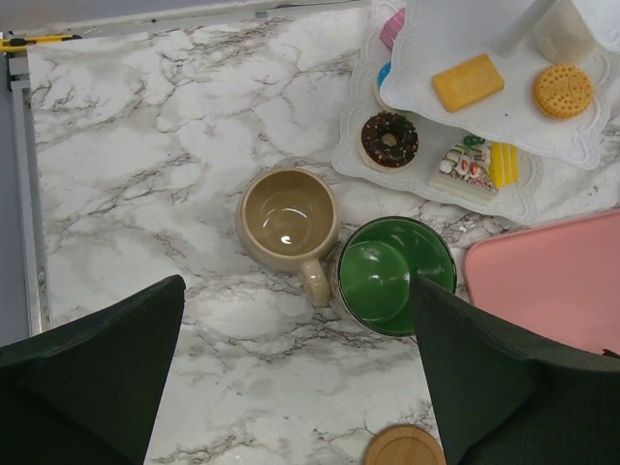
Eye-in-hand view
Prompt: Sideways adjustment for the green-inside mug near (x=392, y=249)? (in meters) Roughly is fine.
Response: From here, 0.09 meters right.

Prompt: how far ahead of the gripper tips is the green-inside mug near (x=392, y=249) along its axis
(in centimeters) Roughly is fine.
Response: Estimated 16 centimeters.

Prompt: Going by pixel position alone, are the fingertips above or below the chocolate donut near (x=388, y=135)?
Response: The fingertips appear below the chocolate donut near (x=388, y=135) in the 2D image.

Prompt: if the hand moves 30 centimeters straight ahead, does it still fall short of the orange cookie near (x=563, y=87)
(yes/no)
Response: no

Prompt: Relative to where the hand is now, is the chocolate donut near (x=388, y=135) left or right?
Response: Looks like right.

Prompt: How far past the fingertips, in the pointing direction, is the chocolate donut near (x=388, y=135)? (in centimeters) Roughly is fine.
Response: Something like 29 centimeters.

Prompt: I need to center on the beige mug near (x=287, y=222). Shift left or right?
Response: Left, I think.

